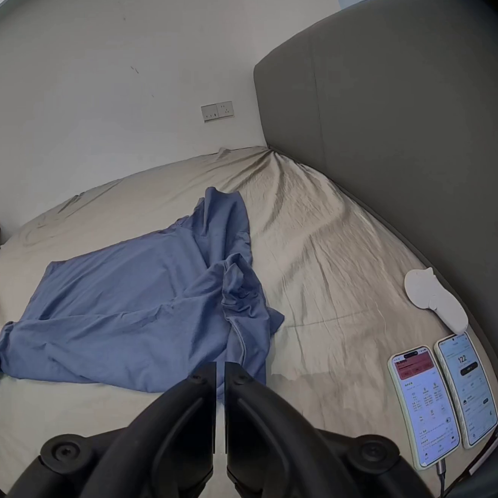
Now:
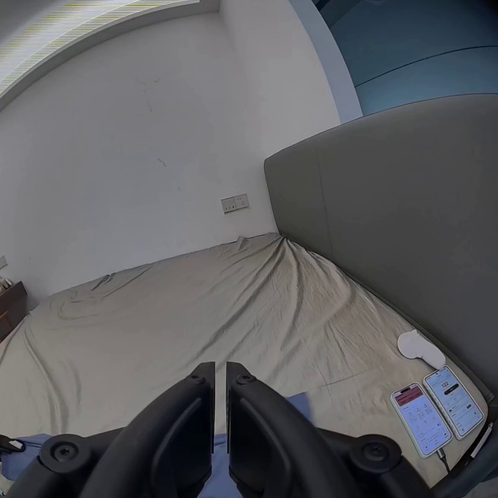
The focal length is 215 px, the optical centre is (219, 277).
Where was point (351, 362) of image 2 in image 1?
[337, 296]
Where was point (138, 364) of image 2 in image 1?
[75, 284]
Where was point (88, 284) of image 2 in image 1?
[57, 208]
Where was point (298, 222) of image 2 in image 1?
[287, 130]
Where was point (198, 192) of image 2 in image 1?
[175, 98]
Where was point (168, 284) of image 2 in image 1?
[131, 196]
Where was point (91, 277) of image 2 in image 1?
[61, 200]
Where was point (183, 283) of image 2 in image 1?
[147, 193]
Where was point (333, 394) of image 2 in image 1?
[304, 341]
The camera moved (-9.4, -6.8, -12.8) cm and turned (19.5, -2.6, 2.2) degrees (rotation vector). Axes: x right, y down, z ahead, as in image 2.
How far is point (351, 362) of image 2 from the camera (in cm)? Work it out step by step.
In image 1: (337, 296)
Lens distortion: too large to triangulate
Depth ≈ 37.8 cm
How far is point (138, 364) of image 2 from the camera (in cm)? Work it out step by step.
In image 1: (75, 284)
Lens distortion: too large to triangulate
Depth ≈ 55.4 cm
